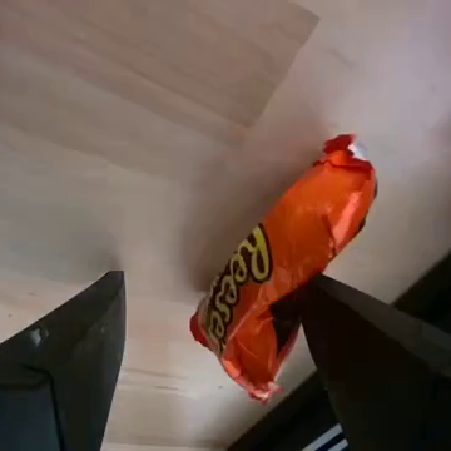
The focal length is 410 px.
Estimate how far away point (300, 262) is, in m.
0.089
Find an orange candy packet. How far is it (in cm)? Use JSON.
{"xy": [244, 320], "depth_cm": 9.6}
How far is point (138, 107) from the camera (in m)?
0.086
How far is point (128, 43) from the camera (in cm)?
7.7
